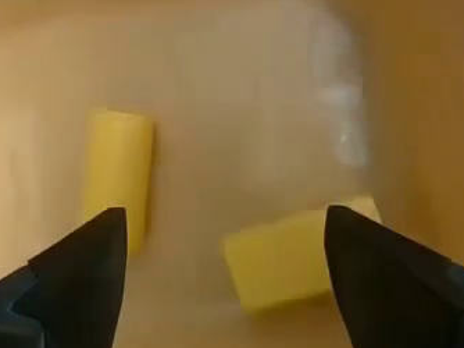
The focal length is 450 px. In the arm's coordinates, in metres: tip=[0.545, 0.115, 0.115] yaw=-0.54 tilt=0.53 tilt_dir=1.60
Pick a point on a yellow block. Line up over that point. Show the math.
Yellow block: pixel (120, 137)
Where the gripper would land: (269, 207)
Gap right in the picture ~ -0.064 m
Gap up in the picture ~ 0.033 m
Picture right, in the arm's axes = (cos(yaw), sin(yaw)) = (cos(-0.54), sin(-0.54)) = (0.858, -0.514)
Picture up, in the arm's axes = (-sin(yaw), cos(yaw)) = (0.514, 0.858)
Move = gap right * picture right + gap up * picture up = -0.064 * (0.858, -0.514) + 0.033 * (0.514, 0.858) = (-0.038, 0.061) m
Goal = tip + move = (0.545, 0.115) + (-0.038, 0.061) = (0.507, 0.176) m
Distance to move = sqrt((-0.038)**2 + 0.061**2) = 0.072 m
Lined up before moving (within 0.02 m)? 0.072 >= 0.02, so no
